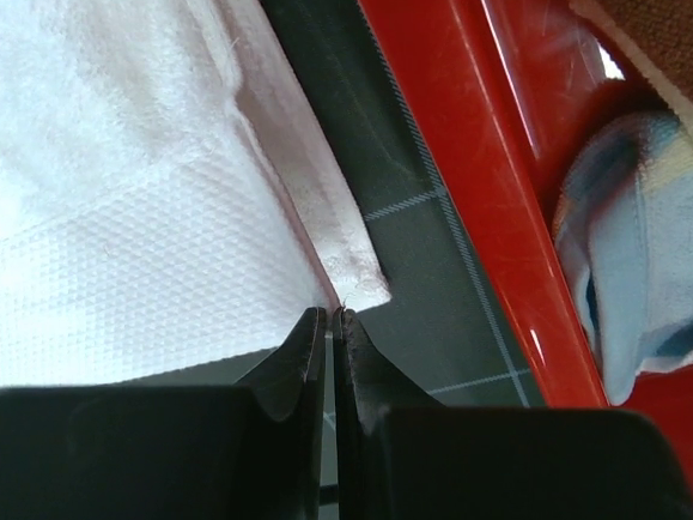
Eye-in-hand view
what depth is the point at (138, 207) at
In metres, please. 0.157 m.
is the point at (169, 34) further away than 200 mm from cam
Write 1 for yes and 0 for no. 0
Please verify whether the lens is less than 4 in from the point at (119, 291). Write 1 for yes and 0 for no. 0
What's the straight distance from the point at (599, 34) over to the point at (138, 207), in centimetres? 15.1 cm.
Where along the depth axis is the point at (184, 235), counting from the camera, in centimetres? 16.0 cm.
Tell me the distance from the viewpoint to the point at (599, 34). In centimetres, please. 13.2 cm.
